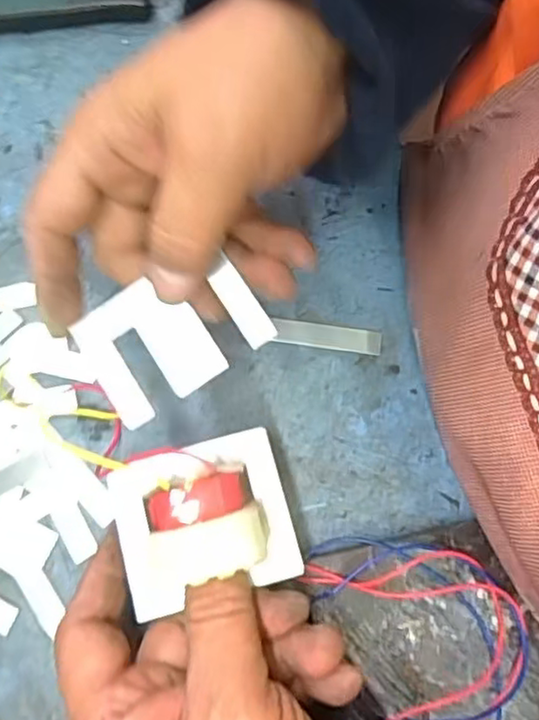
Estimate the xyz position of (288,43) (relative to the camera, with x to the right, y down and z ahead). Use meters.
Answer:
(0.006, -0.105, 0.202)

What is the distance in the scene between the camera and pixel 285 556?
27.1cm

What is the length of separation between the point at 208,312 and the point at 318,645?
126 millimetres

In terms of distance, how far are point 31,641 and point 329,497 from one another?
0.469ft

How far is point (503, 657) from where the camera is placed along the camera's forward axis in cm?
28.8

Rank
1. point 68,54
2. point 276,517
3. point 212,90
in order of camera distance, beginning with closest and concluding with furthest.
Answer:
point 212,90
point 276,517
point 68,54

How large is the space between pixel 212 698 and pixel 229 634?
2.0 cm

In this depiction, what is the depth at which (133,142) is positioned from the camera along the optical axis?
213mm

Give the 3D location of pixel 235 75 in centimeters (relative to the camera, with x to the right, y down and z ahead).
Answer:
(-1.1, -9.2, 19.8)

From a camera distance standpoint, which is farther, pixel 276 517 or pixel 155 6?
pixel 155 6

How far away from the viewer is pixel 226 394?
0.31m

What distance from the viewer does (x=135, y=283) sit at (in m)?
0.24

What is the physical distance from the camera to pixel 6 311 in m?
0.31

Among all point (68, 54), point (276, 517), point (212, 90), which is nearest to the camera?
point (212, 90)

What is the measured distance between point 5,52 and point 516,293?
0.974ft

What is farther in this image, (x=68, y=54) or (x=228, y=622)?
(x=68, y=54)

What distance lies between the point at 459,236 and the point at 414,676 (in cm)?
17.8

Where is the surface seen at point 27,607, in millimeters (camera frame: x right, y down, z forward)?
(-107, 106, 297)

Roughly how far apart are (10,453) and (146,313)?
0.11 meters

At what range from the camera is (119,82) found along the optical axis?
20.9 centimetres

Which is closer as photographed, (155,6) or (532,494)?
(532,494)

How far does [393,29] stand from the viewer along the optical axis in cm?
21.5

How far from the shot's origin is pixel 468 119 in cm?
24.5
